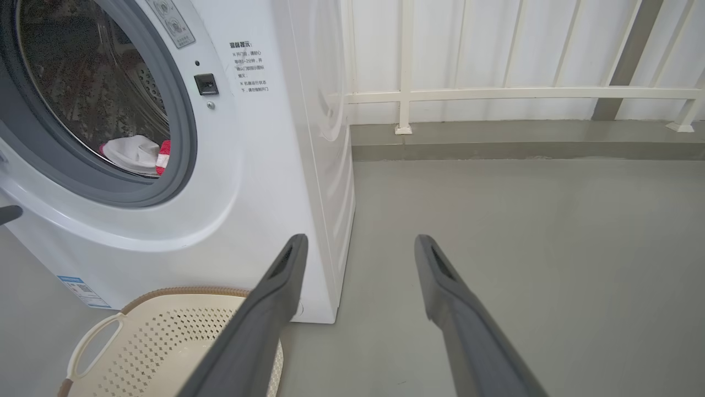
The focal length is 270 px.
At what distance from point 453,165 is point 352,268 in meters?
0.60

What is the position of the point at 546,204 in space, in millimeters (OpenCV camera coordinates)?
(578, 17, 780)

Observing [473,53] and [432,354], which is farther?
[473,53]

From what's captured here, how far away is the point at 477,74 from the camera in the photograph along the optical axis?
1.06 m

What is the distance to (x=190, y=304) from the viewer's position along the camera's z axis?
48.4 cm

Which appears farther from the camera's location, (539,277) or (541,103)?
(541,103)

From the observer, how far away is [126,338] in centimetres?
44.0

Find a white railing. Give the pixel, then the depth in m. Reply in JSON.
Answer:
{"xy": [495, 94], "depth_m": 1.030}

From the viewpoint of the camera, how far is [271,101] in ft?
0.91

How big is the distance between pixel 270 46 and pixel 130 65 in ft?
1.76

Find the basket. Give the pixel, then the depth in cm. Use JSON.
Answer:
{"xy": [164, 331], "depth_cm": 49.6}

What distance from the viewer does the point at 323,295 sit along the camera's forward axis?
1.521 ft

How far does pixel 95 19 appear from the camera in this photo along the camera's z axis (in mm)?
511

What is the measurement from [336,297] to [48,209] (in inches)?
20.26

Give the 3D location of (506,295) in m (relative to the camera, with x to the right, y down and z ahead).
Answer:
(0.329, 0.203, 0.558)

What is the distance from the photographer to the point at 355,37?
100.1 centimetres

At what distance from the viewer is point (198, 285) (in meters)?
0.48

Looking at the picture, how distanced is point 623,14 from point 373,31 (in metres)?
0.91

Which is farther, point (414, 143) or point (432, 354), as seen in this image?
point (414, 143)
